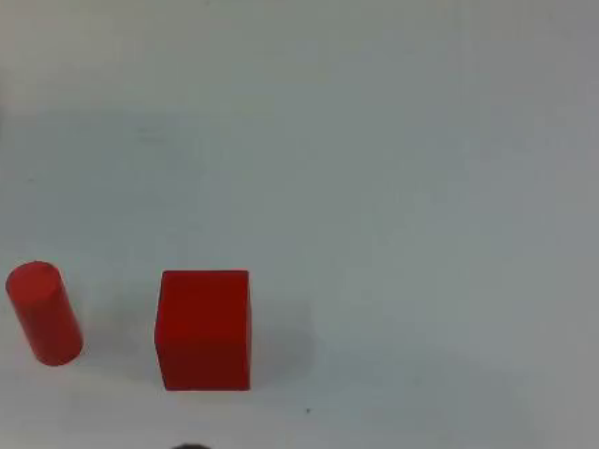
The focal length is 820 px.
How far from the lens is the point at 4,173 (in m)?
0.572

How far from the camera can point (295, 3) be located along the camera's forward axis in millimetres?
721

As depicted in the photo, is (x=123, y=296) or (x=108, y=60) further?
(x=108, y=60)

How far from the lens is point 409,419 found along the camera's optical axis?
1.428 feet

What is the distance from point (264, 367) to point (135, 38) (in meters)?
0.346

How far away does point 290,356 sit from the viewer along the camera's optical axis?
46.3 centimetres

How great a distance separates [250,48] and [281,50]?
0.084 ft

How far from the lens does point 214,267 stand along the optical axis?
0.510m

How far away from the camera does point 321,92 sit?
0.633 meters

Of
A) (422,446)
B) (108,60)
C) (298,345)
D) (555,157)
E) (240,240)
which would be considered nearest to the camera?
(422,446)

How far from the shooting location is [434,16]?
703mm

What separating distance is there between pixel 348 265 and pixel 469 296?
7.5 cm

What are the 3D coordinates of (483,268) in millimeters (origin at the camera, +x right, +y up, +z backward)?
(111, -27, -509)

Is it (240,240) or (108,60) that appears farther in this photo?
(108,60)

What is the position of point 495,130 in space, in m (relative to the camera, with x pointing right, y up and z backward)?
(0.138, 0.066, -0.600)

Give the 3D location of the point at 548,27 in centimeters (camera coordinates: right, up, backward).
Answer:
(19.7, 15.6, -68.8)

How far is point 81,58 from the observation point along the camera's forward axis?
0.668m

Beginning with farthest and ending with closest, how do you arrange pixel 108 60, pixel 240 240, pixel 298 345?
pixel 108 60, pixel 240 240, pixel 298 345

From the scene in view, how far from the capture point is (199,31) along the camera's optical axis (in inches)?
27.28

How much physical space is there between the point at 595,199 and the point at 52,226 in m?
0.354

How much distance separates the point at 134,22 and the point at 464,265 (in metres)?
0.364

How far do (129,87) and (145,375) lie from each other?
0.888 feet

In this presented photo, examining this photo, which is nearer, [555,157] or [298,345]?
[298,345]
